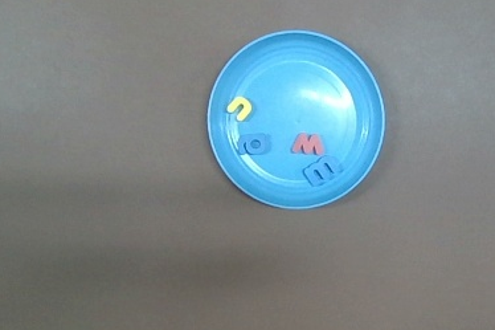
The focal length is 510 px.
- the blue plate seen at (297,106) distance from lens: 58.9 centimetres.
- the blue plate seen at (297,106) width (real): 19.8 centimetres.
